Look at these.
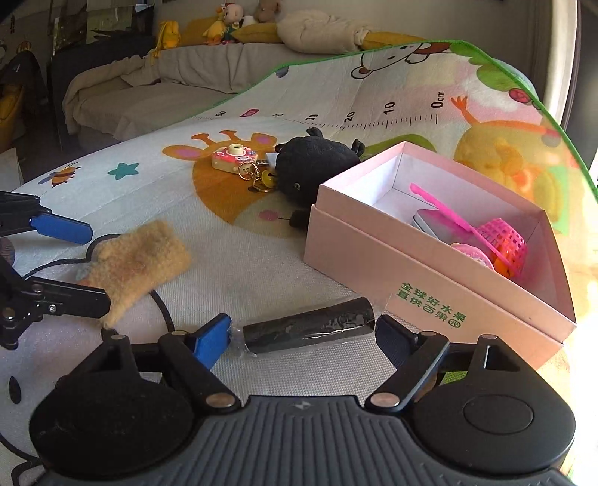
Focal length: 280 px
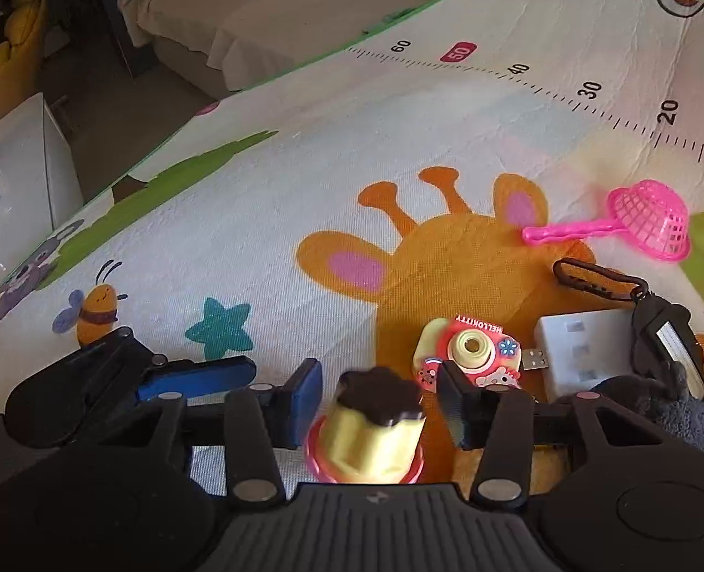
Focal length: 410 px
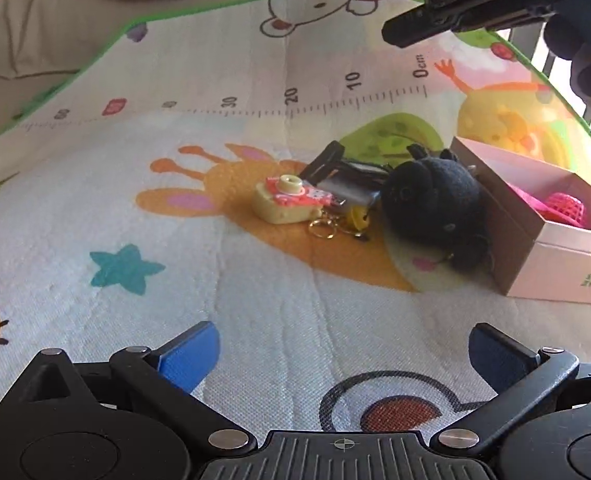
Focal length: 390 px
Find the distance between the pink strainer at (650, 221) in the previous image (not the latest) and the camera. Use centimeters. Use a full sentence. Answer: Measured from the camera, the pink strainer at (650, 221) in the previous image (not the latest) is 24.3 centimeters away.
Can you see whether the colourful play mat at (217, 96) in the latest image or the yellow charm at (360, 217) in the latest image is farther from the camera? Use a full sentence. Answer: Ranking the colourful play mat at (217, 96) in the latest image and the yellow charm at (360, 217) in the latest image by depth, the farther comes out as the colourful play mat.
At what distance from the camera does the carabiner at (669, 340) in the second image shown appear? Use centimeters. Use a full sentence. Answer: The distance between the lens and the carabiner at (669, 340) in the second image shown is 18.3 centimeters.
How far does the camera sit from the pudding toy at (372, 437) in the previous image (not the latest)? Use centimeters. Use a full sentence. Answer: Seen from the camera, the pudding toy at (372, 437) in the previous image (not the latest) lies at a depth of 13.1 centimeters.
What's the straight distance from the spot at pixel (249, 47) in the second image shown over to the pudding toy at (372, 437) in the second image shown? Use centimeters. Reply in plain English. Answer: Straight-line distance, the spot at pixel (249, 47) in the second image shown to the pudding toy at (372, 437) in the second image shown: 93.7 centimeters.
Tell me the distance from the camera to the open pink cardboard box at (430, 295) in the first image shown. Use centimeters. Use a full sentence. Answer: Measured from the camera, the open pink cardboard box at (430, 295) in the first image shown is 16.0 centimeters away.
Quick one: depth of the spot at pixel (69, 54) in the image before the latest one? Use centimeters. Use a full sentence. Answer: The estimated depth of the spot at pixel (69, 54) in the image before the latest one from the camera is 245.1 centimeters.
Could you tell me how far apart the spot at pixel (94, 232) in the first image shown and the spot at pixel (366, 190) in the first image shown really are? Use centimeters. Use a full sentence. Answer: Taking depth into account, the spot at pixel (94, 232) in the first image shown and the spot at pixel (366, 190) in the first image shown are 26.5 centimeters apart.
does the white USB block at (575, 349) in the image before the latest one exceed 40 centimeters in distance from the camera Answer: no
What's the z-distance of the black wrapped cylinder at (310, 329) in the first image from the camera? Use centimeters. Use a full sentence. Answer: The camera sees the black wrapped cylinder at (310, 329) in the first image at a depth of 13.5 centimeters.
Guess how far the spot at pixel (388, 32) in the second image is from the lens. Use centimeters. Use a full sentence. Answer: Measured from the camera, the spot at pixel (388, 32) in the second image is 58.1 centimeters away.
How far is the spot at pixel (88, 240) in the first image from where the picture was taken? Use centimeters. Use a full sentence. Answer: The spot at pixel (88, 240) in the first image lies at roughly 19.5 centimeters from the camera.
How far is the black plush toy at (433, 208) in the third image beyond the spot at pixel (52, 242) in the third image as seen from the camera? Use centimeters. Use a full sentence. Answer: The distance from the camera to the black plush toy at (433, 208) in the third image exceeds that to the spot at pixel (52, 242) in the third image by 7.2 centimeters.
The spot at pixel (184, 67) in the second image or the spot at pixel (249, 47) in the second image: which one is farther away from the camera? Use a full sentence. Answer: Of the spot at pixel (184, 67) in the second image and the spot at pixel (249, 47) in the second image, the more distant from the viewpoint is the spot at pixel (184, 67) in the second image.
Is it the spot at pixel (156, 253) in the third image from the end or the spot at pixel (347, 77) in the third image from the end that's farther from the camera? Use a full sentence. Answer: Of the spot at pixel (156, 253) in the third image from the end and the spot at pixel (347, 77) in the third image from the end, the camera is farther from the spot at pixel (347, 77) in the third image from the end.
